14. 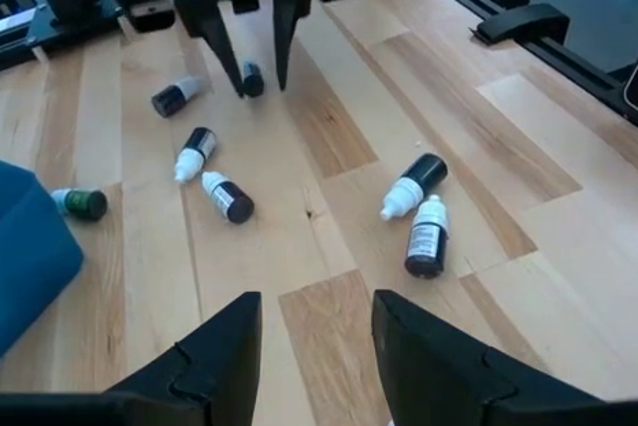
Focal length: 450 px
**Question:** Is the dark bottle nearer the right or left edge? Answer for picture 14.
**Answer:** Right.

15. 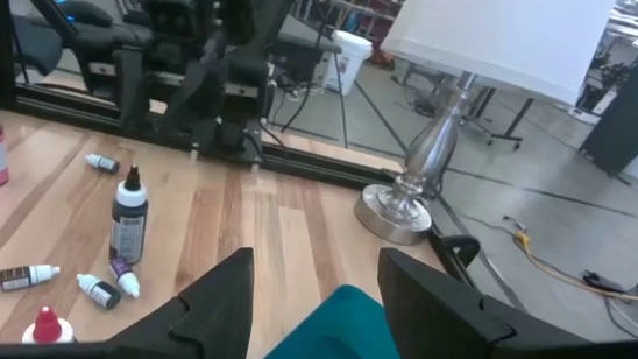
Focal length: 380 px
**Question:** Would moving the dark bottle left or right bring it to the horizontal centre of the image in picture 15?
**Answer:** Right.

